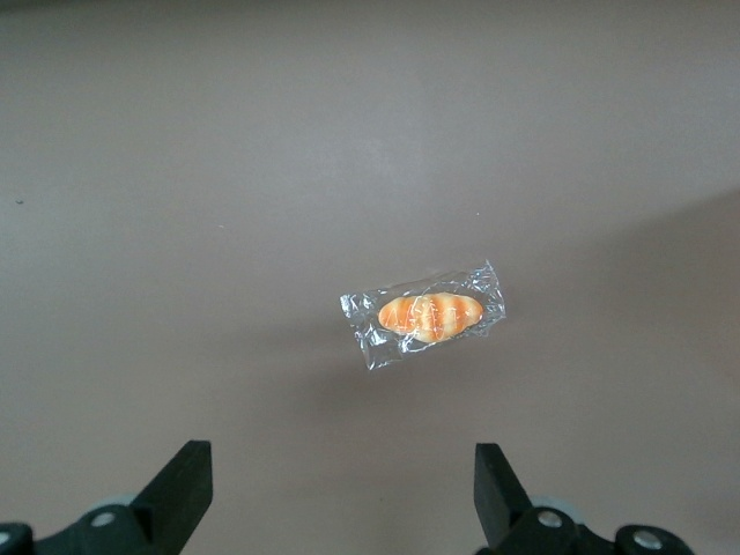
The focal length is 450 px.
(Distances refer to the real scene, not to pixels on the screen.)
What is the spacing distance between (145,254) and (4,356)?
0.247 m

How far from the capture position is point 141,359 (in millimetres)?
614

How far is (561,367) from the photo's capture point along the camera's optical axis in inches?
24.19

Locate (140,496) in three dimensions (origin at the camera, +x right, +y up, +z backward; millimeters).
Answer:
(-63, -58, -120)

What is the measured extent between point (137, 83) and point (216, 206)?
0.598 feet

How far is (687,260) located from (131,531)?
0.693 meters

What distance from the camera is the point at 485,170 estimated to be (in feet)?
1.912

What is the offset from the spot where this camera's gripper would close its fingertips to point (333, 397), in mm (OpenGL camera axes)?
(-43, -104, -456)

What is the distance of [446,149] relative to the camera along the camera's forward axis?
0.579 meters

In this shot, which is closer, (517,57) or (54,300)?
(517,57)

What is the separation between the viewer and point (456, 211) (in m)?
0.589

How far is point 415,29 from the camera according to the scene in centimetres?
56.1

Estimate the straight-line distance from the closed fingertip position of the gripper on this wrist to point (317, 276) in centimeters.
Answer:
44.5

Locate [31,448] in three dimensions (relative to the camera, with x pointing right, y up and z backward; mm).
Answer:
(-482, -232, -629)

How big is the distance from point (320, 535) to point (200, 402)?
26.0cm

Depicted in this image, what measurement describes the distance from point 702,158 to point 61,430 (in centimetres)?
94.3

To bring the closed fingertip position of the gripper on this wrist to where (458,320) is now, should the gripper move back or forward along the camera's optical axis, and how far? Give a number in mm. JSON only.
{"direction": "forward", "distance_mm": 415}

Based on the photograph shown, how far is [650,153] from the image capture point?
0.579 meters

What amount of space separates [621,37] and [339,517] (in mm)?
745

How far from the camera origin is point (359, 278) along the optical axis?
60.0 cm

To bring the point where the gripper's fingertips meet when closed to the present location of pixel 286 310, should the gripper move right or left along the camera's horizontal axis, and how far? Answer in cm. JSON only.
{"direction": "left", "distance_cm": 10.5}

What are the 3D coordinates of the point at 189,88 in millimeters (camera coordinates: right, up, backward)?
(-235, 249, -570)

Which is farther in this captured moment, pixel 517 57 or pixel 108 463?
pixel 108 463

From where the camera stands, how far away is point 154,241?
0.594m

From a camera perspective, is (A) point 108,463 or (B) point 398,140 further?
(A) point 108,463
